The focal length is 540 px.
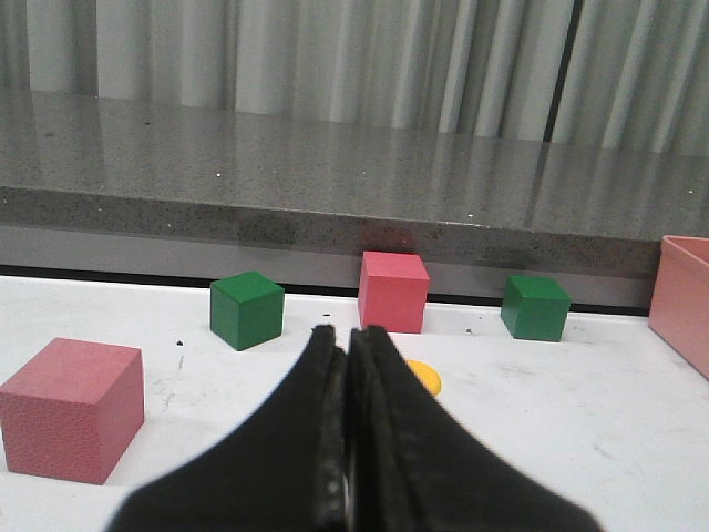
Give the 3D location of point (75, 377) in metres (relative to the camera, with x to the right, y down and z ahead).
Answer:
(-0.168, 0.082, 0.330)

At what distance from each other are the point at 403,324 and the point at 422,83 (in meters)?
0.758

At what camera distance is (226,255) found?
0.578 metres

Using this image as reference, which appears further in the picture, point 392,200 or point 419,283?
point 392,200

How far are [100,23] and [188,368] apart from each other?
89.4 centimetres

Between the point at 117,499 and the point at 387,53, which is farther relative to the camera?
the point at 387,53

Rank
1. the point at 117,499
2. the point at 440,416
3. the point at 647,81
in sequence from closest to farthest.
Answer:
the point at 440,416 < the point at 117,499 < the point at 647,81

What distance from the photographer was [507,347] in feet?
1.744

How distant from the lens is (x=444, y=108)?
116.7 cm

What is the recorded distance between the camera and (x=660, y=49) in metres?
1.157

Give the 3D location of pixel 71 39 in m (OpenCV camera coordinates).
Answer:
(-0.573, -0.408, 1.107)

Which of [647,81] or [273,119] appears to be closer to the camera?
[273,119]

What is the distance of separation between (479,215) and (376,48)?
65.4cm

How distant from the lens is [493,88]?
1.154 meters

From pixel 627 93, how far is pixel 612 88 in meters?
0.034

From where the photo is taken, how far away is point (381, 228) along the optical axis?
56.9cm

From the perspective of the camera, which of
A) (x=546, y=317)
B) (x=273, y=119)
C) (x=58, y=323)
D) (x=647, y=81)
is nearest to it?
(x=58, y=323)

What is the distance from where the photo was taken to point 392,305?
522mm

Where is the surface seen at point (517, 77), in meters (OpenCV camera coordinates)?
(0.348, -0.352, 1.171)

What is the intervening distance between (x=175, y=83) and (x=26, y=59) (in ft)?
1.025

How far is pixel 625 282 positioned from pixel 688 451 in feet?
0.742

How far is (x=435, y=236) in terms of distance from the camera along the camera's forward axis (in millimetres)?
575

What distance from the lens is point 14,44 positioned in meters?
1.119
